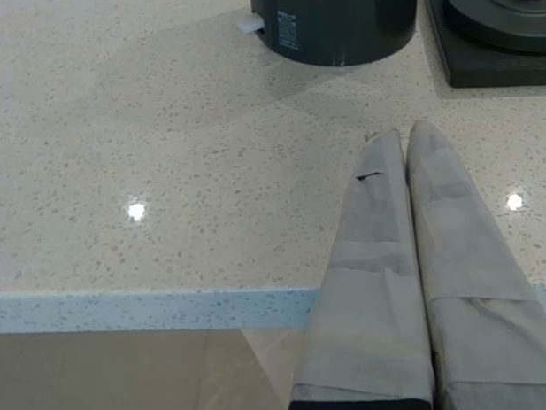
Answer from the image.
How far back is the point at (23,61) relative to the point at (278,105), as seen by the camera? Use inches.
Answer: About 2.7 inches.
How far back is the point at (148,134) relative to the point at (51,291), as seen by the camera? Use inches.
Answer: About 3.3 inches.
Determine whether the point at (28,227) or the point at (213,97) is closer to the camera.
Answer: The point at (28,227).
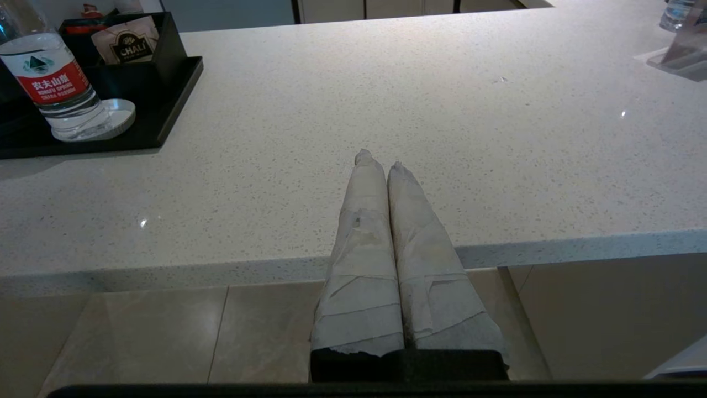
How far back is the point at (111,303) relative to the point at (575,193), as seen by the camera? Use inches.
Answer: About 33.8 inches.
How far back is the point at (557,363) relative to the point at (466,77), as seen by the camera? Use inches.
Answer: About 17.1 inches.
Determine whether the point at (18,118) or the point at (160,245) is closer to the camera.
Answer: The point at (160,245).
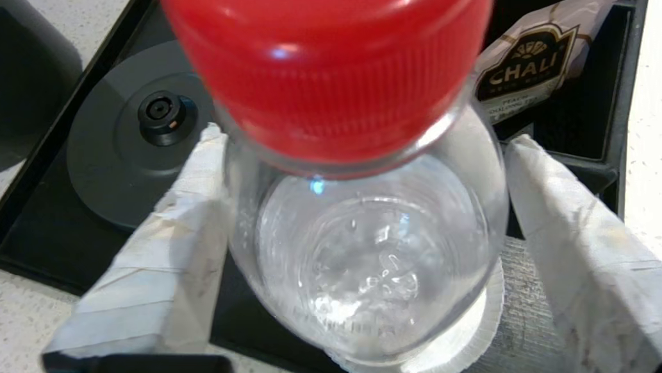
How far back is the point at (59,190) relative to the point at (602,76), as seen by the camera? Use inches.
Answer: About 2.2 inches.
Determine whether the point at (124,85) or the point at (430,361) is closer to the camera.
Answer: The point at (430,361).
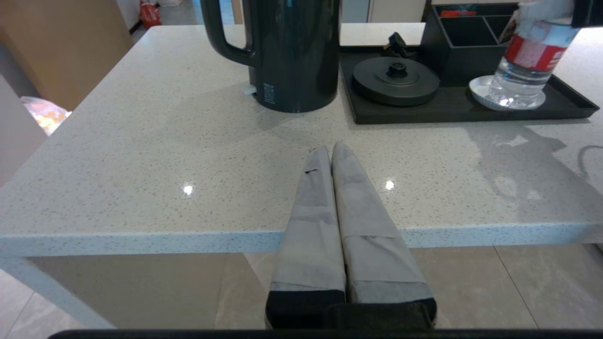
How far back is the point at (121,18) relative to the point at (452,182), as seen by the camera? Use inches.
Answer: About 84.0 inches.
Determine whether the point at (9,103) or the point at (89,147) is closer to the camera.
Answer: The point at (89,147).
